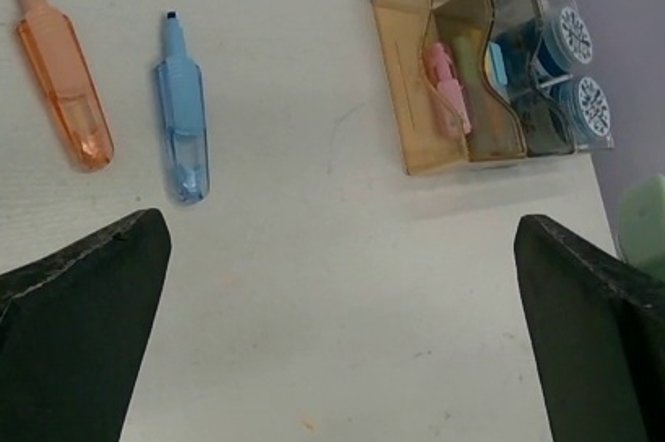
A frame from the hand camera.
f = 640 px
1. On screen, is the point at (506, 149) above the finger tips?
Yes.
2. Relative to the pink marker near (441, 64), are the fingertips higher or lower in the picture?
In the picture, the fingertips appear lower than the pink marker near (441, 64).
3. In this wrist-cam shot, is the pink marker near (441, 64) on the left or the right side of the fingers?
Hmm, right.
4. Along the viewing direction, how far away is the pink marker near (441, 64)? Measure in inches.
It's roughly 21.6 inches from the lens.
